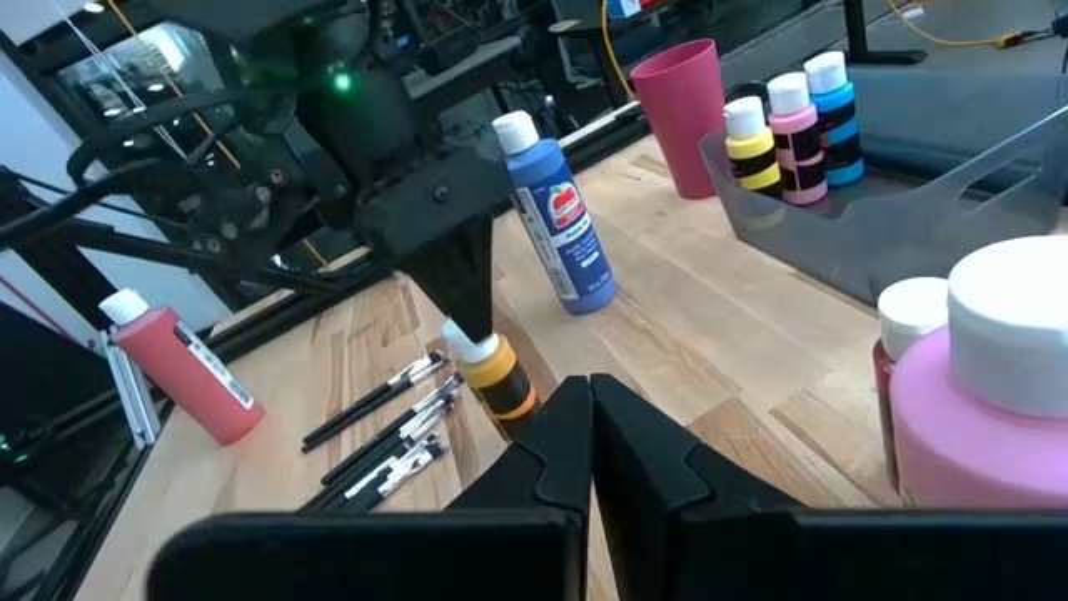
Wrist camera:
Approaching the pink bottle at <154, 336> to sweep it apart from the red cup: come at it from the right or left, in camera terms? right
If this photo were mirrored horizontally, which would appear on the right, the red cup or the pink bottle at <154, 336>? the pink bottle
